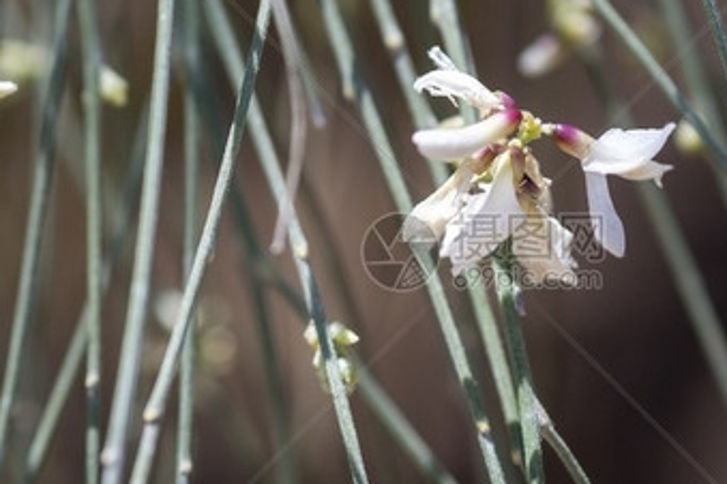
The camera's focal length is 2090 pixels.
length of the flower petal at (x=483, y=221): 1.2 centimetres
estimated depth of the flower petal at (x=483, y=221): 20.0 centimetres
